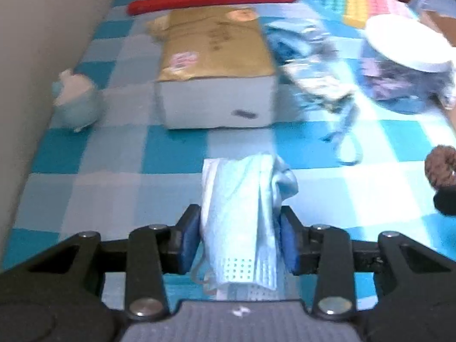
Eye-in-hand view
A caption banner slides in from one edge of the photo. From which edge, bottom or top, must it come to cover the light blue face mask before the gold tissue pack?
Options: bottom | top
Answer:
bottom
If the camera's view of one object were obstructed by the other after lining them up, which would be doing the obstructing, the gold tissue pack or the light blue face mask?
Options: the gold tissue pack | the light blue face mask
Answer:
the light blue face mask
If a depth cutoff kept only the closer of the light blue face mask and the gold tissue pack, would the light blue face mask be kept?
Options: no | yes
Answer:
yes
